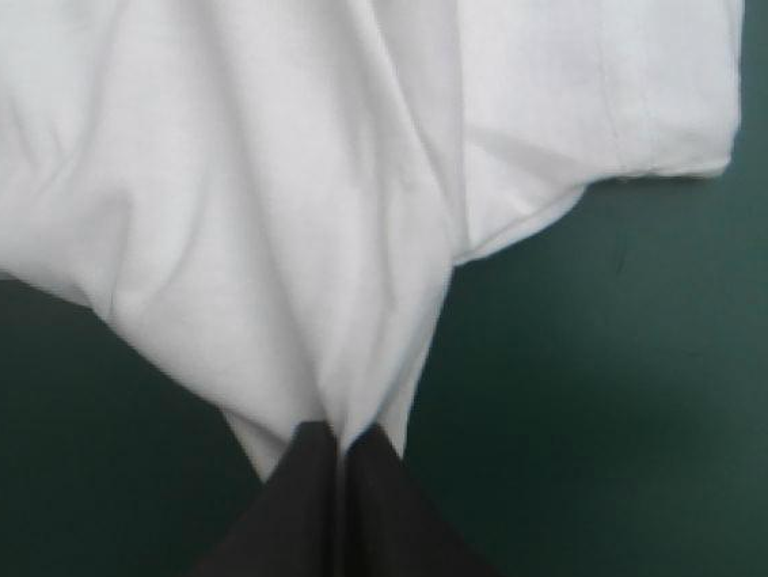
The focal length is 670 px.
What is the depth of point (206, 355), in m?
0.136
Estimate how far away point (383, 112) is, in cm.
13.1
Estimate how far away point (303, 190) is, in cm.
13.3
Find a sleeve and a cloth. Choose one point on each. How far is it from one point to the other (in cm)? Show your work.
Sleeve: pixel (585, 91), depth ≈ 13.1 cm
Cloth: pixel (259, 182), depth ≈ 13.5 cm
Offset across the image ≈ 6.6 cm
Depth offset = 13.5 − 13.1 = 0.4 cm
Straight-line distance = √(offset across the image² + depth offset²) = √(6.6² + 0.4²) = 6.6 cm
